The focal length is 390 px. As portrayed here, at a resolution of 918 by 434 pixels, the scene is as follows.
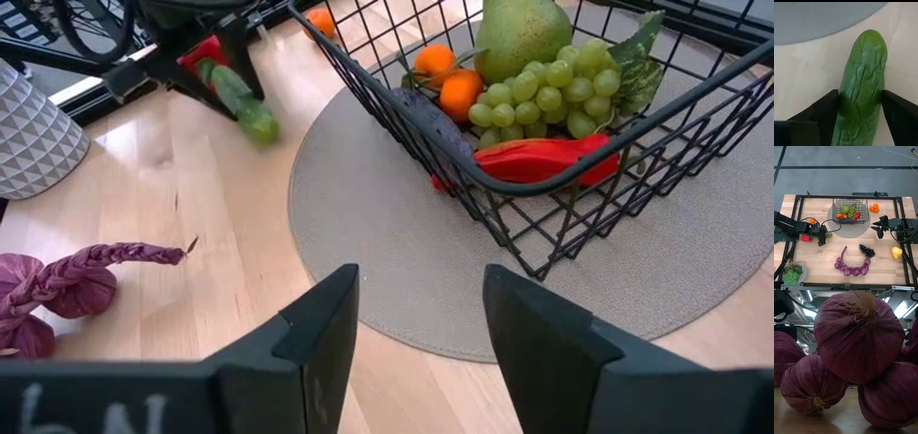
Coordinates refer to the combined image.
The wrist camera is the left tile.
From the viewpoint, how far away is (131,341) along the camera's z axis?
1.016 feet

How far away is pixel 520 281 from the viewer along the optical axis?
0.092m

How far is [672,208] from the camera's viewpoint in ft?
0.830

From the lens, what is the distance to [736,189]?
0.818ft

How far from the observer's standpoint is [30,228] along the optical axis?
1.512 feet

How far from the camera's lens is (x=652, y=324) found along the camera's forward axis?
0.704 ft

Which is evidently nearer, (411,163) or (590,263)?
(590,263)

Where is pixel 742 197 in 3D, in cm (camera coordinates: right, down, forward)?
(22.6, -1.3, 24.5)

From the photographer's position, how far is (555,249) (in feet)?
0.670

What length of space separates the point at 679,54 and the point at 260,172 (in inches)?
15.90

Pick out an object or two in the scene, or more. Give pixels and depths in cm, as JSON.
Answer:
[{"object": "green pear", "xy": [520, 29], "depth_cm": 29.9}, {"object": "red pepper", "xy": [545, 157], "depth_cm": 26.2}]

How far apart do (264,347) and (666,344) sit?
0.748 feet

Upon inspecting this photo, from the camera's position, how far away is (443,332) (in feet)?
0.795

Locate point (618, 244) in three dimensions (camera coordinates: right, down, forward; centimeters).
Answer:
(14.9, 1.7, 24.9)

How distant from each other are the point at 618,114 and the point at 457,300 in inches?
7.88

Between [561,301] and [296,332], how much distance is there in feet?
0.175

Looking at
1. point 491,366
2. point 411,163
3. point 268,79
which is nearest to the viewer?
point 491,366

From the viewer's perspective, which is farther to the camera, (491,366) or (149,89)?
(149,89)
